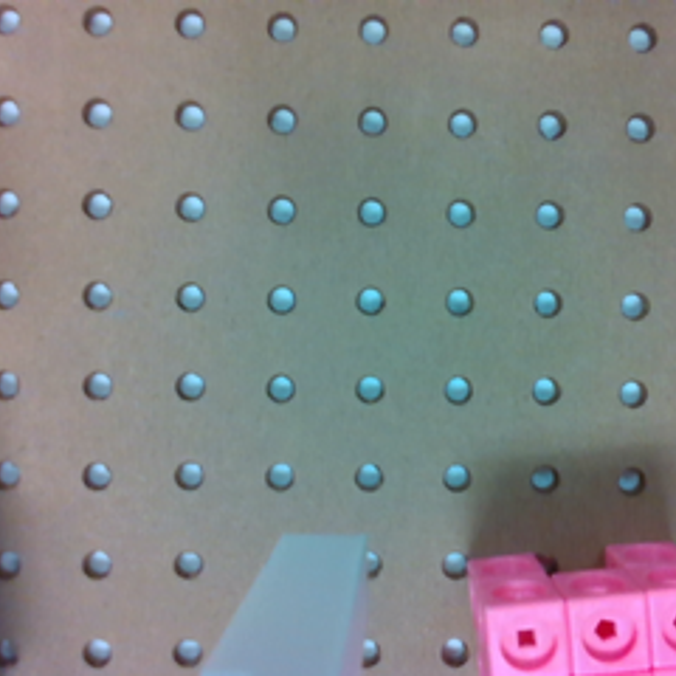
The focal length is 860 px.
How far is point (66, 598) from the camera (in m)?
0.236
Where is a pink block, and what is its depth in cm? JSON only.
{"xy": [604, 598], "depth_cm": 20.4}
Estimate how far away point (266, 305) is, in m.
0.236
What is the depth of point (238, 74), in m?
0.234
